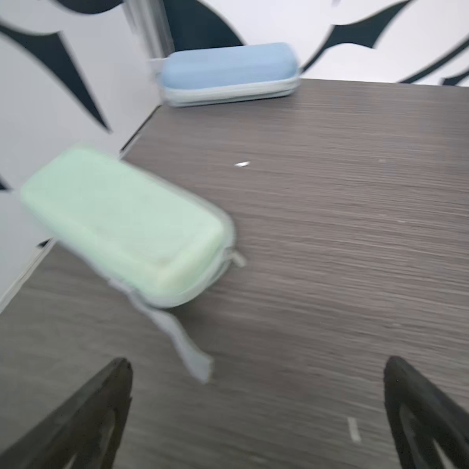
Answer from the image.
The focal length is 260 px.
Q1. Locate the pale green case with one point.
A1. (121, 219)

Q2. Point to a blue case.
A2. (226, 68)

